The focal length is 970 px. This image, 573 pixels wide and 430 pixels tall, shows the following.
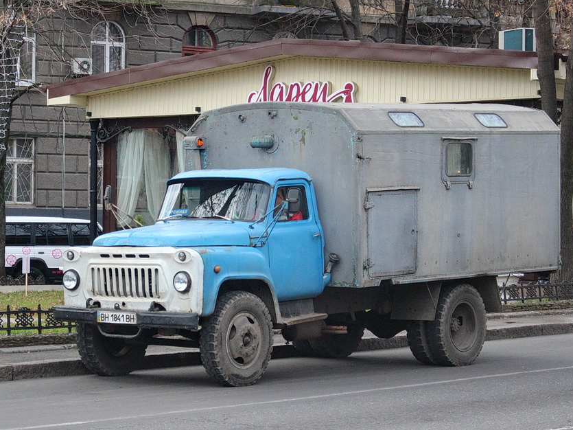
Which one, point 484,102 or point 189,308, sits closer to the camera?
point 189,308

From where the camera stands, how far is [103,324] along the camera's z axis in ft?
33.6

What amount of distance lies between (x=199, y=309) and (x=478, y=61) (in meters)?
10.2

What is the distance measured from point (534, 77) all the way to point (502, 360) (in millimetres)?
6938

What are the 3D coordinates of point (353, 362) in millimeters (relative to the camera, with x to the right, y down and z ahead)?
(874, 1913, 12545)

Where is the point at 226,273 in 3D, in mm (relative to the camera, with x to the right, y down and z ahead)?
(-610, 586, 9769)

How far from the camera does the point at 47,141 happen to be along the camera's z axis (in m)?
32.3

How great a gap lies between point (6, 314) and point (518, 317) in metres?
8.82

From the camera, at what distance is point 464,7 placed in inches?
1216

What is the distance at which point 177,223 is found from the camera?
10641mm

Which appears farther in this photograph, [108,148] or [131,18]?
[131,18]

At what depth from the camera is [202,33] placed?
113ft

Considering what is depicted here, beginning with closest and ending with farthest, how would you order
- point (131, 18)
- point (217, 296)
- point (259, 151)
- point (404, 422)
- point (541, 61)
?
1. point (404, 422)
2. point (217, 296)
3. point (259, 151)
4. point (541, 61)
5. point (131, 18)

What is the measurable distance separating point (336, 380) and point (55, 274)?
1729cm

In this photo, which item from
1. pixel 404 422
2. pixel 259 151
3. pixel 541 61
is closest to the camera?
pixel 404 422

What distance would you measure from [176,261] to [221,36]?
2551cm

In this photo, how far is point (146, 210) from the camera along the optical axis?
74.6 feet

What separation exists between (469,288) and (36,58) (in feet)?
73.9

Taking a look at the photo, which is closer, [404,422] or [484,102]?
[404,422]

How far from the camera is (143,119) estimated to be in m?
22.6

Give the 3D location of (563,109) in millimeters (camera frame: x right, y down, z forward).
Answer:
(5232, -1993, 18249)

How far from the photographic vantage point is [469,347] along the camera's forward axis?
12.2 meters

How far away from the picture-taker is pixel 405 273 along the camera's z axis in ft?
36.8
